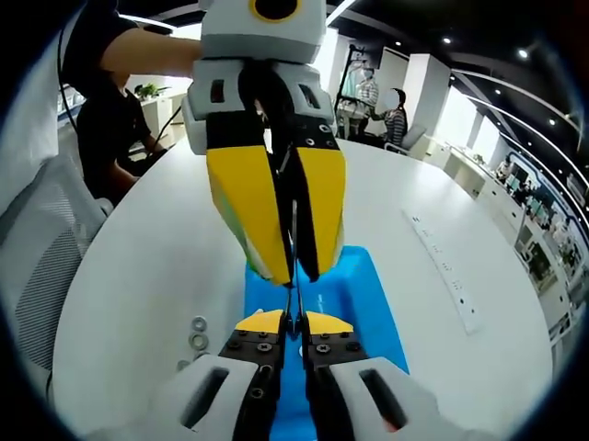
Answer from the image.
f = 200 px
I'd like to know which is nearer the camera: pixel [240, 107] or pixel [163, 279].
Pixel [240, 107].
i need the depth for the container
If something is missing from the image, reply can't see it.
~18.8 cm.
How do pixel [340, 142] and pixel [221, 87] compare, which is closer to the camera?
Pixel [221, 87].
